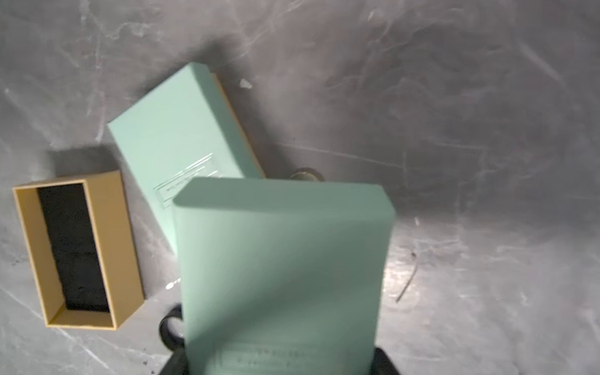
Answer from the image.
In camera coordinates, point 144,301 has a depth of 20 cm.
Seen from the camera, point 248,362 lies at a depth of 8 cm.
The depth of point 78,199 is 18 cm.
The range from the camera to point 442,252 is 16 cm.
